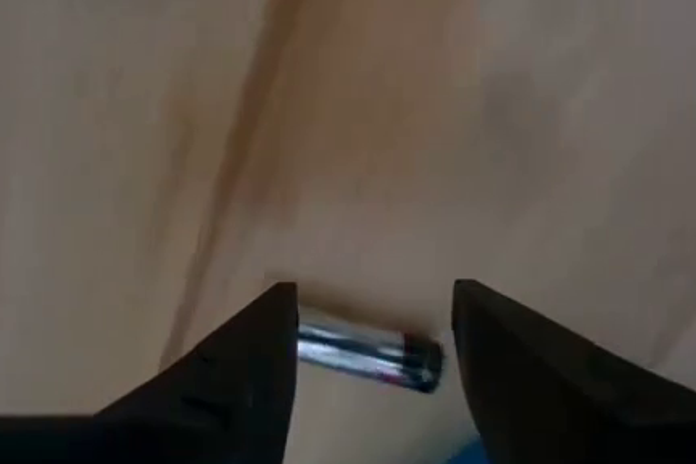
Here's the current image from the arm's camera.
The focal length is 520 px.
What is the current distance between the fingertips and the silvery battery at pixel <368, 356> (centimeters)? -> 3.5
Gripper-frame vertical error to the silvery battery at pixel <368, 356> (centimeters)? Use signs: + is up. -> -2.8
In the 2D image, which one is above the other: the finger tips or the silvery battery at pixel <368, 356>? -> the finger tips
